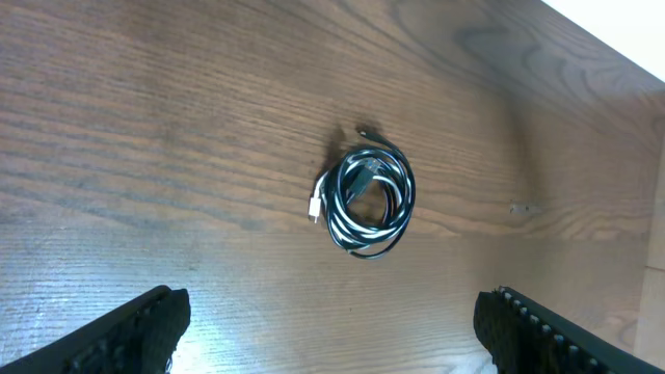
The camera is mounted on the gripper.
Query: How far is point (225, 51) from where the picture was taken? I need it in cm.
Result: 28 cm.
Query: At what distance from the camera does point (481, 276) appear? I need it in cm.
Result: 47 cm.
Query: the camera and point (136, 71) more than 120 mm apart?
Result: Yes.
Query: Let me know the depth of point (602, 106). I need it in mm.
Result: 611 mm.
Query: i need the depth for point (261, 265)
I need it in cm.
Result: 31 cm.
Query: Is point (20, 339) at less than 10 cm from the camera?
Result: No.
